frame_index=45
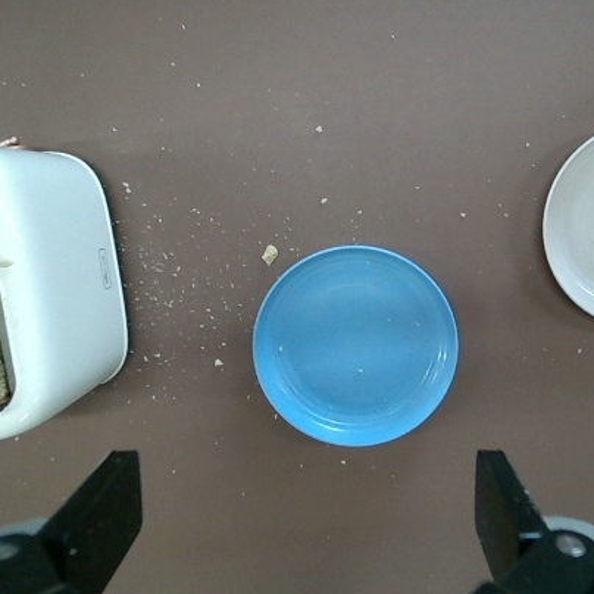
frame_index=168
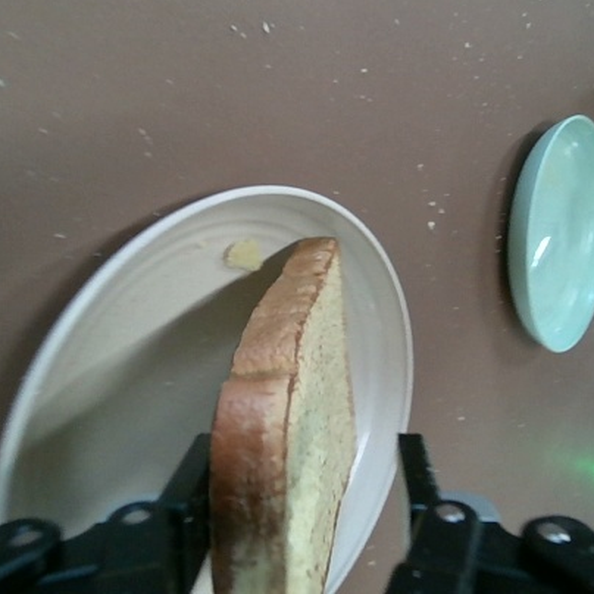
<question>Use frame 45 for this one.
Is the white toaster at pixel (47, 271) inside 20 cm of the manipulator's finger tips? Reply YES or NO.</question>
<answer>NO</answer>
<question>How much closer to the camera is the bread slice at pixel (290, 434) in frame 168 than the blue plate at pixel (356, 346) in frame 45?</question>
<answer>42.9 cm</answer>
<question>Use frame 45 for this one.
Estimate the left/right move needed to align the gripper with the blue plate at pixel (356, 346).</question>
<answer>2.0 cm right</answer>
